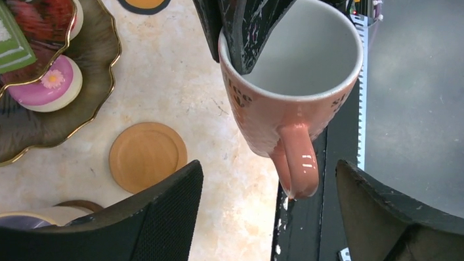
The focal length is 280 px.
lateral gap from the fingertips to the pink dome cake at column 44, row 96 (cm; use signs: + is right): -23.5
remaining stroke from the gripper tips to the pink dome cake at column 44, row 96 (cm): 13.5
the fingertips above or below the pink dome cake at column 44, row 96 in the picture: below
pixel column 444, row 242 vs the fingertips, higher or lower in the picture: lower
